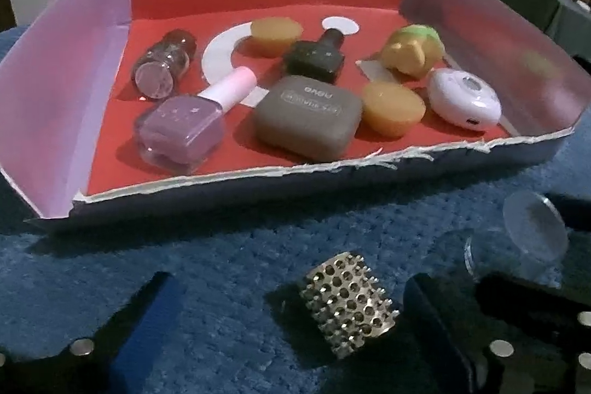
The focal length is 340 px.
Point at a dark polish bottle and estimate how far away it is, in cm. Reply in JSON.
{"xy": [318, 55], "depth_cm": 19.3}
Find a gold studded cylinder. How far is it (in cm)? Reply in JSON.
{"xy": [349, 312], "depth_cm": 10.0}
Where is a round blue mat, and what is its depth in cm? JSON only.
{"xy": [20, 277], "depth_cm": 10.7}
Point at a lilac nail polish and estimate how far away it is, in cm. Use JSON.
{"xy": [184, 123], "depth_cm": 13.9}
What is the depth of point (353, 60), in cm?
23.4
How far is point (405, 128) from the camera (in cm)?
17.1
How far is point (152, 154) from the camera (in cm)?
14.2
